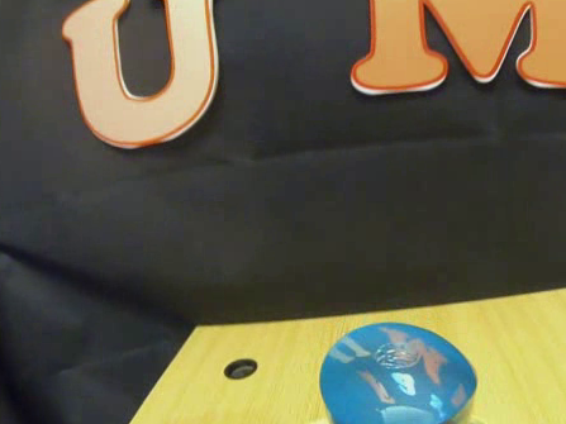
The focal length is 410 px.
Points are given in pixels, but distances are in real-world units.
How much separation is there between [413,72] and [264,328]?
57.9cm

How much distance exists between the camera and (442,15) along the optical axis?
0.46 m

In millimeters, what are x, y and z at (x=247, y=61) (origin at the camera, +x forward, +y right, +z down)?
(544, -63, -241)

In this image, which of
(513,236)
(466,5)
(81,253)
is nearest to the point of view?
(466,5)

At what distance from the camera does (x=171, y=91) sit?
1.913 feet

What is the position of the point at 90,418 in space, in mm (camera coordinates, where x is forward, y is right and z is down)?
(831, -541, 545)

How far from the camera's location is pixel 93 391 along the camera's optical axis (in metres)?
0.82

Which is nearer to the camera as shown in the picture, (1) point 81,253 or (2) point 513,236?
(2) point 513,236

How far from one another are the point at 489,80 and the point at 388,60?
0.482 ft

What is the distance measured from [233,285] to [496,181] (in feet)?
1.60

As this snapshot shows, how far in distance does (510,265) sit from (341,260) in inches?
11.64

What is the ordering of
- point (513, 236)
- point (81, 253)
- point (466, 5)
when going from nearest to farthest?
point (466, 5), point (513, 236), point (81, 253)

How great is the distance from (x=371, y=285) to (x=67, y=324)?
0.68 meters

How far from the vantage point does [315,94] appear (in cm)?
54.9

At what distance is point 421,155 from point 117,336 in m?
0.74

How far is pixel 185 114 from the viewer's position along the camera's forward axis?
0.59 meters

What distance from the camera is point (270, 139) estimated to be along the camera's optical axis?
589mm

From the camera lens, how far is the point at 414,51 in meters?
0.49

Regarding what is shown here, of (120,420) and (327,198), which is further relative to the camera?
(120,420)

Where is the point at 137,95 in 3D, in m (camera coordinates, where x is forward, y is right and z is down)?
(0.602, -0.244, -0.211)

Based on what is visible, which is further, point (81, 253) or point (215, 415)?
point (81, 253)

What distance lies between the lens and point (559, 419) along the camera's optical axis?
34.4 centimetres

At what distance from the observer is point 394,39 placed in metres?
0.49
